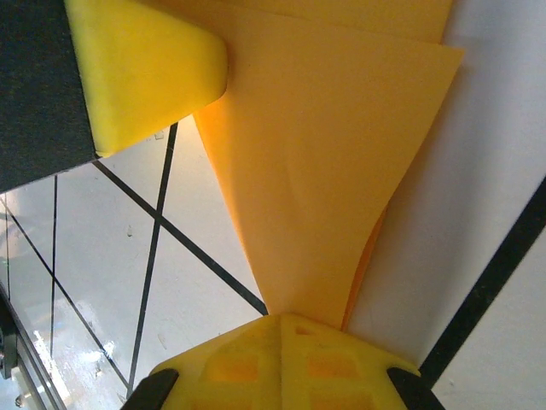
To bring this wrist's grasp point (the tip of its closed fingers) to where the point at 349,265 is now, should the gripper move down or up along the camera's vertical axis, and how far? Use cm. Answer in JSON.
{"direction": "up", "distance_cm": 2.1}

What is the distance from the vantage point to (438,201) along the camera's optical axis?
0.213 feet

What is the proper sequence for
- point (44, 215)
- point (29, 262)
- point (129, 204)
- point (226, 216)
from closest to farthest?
point (226, 216) → point (129, 204) → point (44, 215) → point (29, 262)

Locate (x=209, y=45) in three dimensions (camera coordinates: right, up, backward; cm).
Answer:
(-1.6, 4.0, -8.3)

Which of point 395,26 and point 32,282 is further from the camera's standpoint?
point 32,282

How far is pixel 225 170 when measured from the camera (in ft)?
0.322

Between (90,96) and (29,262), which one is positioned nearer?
(90,96)

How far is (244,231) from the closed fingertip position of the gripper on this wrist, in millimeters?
30

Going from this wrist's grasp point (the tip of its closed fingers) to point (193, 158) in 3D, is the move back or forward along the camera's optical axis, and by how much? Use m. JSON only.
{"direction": "forward", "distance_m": 0.017}

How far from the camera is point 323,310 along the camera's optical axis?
0.084 m

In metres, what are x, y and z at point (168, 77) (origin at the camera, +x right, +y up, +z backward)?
(-0.024, 0.030, -0.078)

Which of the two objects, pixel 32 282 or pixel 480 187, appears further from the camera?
pixel 32 282

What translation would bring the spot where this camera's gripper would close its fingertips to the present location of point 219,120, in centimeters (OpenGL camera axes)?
(-1.7, 5.9, -0.2)

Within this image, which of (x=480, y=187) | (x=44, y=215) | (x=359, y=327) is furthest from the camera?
(x=44, y=215)

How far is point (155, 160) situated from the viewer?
0.124m

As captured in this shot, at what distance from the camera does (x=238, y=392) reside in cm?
5.8

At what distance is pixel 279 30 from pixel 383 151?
0.126 feet

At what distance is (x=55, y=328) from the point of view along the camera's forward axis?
23.3 cm

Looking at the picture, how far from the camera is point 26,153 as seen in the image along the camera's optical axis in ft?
0.236

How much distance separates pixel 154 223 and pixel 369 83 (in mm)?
96

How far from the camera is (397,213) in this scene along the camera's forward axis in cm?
7.0

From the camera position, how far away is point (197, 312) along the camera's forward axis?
12.1cm

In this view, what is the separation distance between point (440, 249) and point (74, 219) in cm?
18.3

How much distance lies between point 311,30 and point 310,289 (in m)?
0.061

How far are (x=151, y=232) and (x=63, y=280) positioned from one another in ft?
0.384

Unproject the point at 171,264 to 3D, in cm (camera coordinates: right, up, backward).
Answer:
(-3.8, -2.1, -12.7)

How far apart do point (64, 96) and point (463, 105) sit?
0.077 meters
